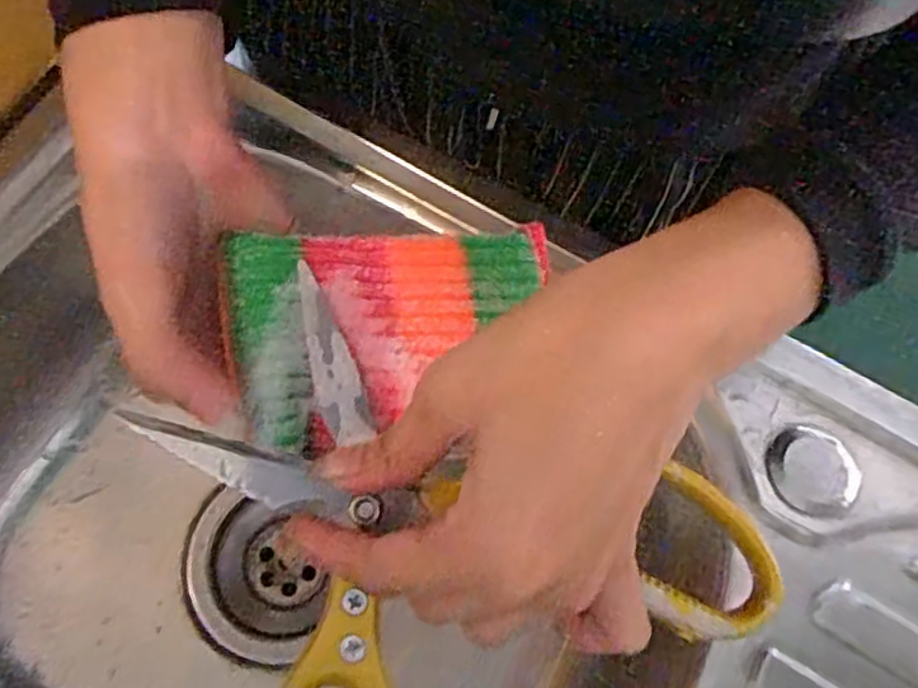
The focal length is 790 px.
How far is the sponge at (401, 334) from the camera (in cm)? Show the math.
Endpoints: (221, 279), (548, 277)
True size ≈ 11.2 cm
Apparent size = √((548 - 221)² + (279 - 277)²) = 327 px
Distance = focal length × true size / apparent size = 790 × 11.2 / 327 = 27.1 cm
